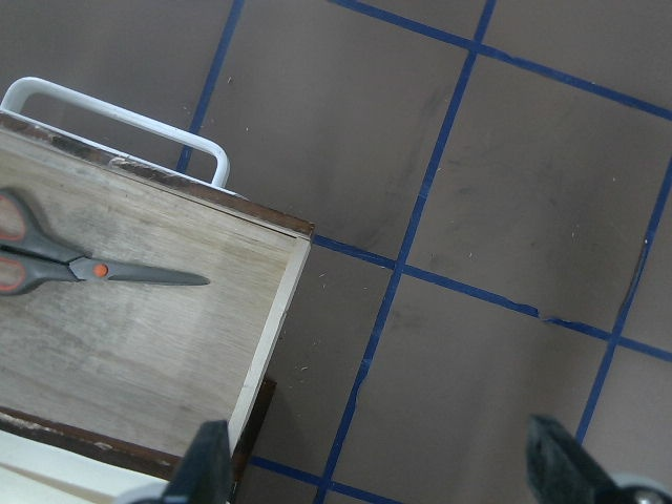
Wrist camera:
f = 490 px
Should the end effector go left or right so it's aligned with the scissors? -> Should be left.
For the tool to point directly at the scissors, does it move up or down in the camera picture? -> Shift up.
